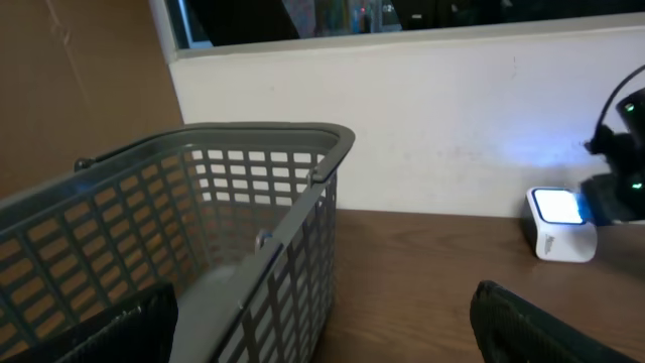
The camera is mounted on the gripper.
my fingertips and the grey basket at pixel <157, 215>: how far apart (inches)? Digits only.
16.6
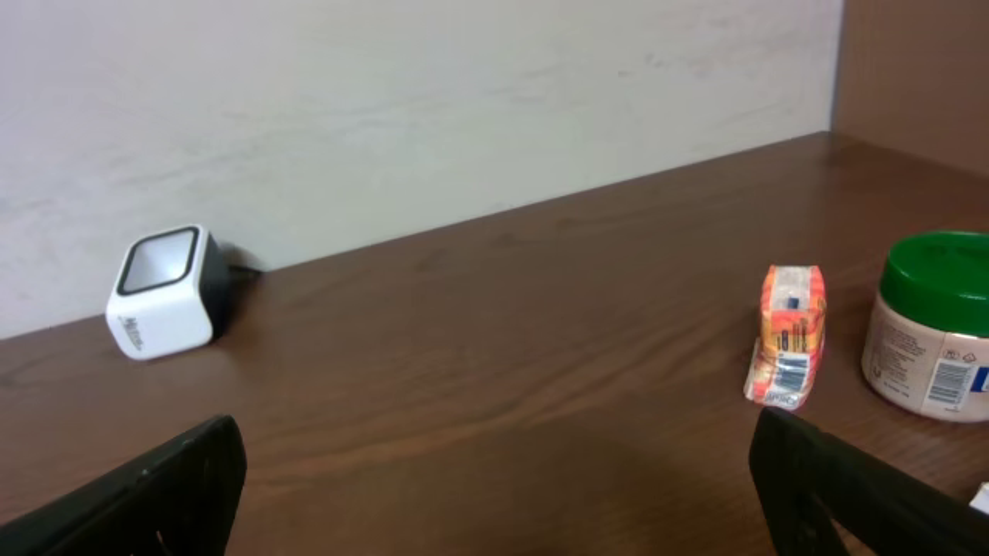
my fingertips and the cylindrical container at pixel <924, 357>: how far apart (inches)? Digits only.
11.1
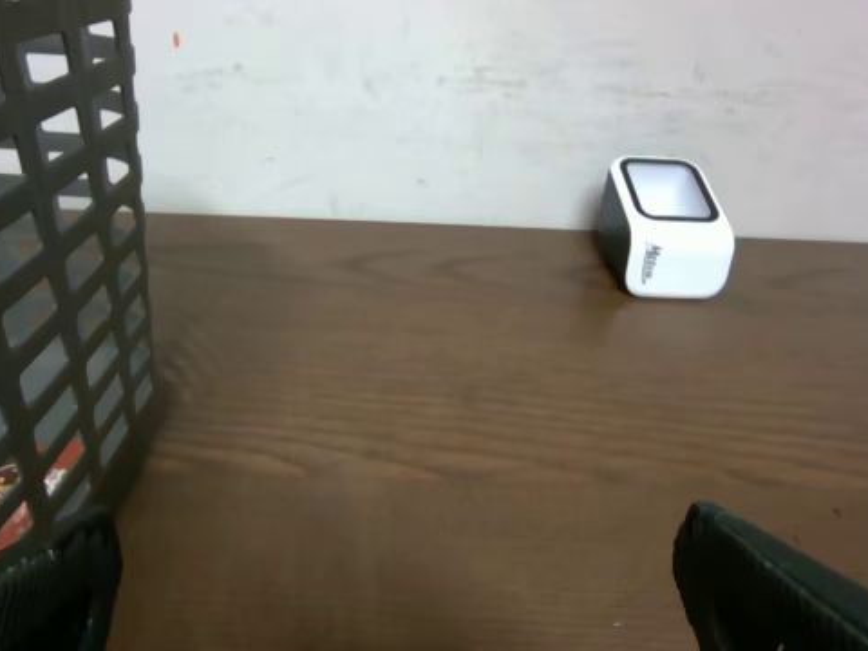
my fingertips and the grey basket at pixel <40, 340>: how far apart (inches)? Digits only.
6.2
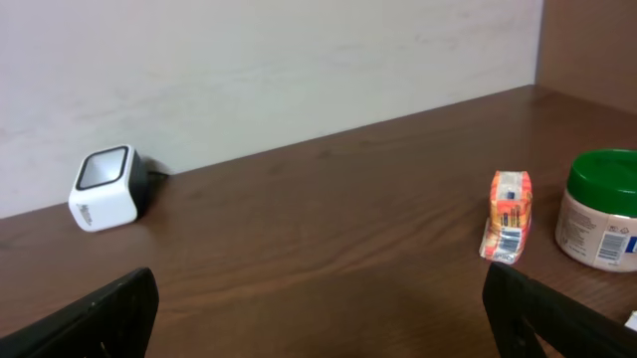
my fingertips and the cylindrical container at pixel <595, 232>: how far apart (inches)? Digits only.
11.1
